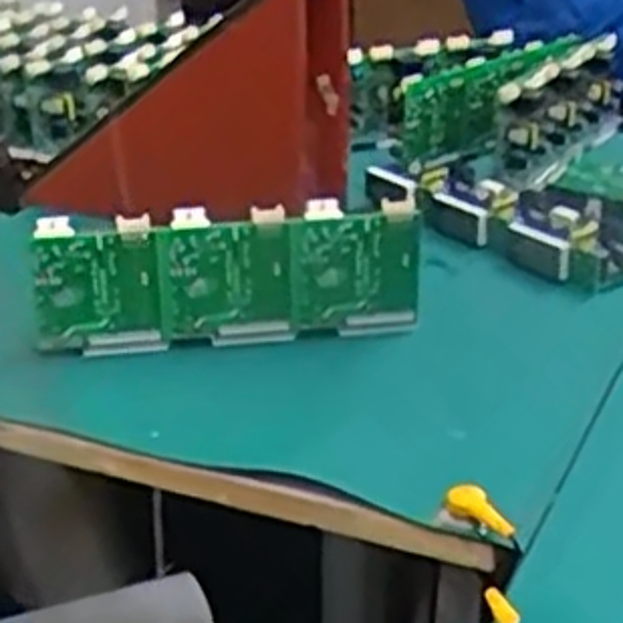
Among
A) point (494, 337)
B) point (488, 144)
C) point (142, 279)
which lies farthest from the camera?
point (488, 144)

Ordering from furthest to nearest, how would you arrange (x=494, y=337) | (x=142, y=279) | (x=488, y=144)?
(x=488, y=144), (x=494, y=337), (x=142, y=279)

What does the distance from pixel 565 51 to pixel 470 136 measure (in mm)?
101

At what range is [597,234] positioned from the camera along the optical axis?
789 millimetres

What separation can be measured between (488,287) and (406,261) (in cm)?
10.0

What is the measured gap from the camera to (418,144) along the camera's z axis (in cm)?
91.7

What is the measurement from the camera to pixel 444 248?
30.77 inches

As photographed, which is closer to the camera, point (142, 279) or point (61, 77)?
point (142, 279)

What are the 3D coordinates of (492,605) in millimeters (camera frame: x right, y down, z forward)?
(64, 104, 424)

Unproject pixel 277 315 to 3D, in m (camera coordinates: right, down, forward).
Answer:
(-0.019, 0.002, 0.668)

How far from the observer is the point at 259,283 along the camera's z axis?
661 mm

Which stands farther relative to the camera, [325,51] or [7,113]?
[7,113]

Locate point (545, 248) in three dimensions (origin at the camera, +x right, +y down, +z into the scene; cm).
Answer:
(14.6, -3.9, 76.6)

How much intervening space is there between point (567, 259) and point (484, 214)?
73 millimetres

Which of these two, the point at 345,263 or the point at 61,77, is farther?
the point at 61,77

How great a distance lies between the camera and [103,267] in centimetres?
64.1

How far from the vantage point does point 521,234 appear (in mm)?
778

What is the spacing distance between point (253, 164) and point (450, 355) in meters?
0.189

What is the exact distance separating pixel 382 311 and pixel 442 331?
3.62 inches

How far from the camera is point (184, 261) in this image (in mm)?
649

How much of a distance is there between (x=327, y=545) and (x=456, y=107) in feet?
1.320

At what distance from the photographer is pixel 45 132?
38.02 inches

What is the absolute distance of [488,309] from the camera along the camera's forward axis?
739 millimetres
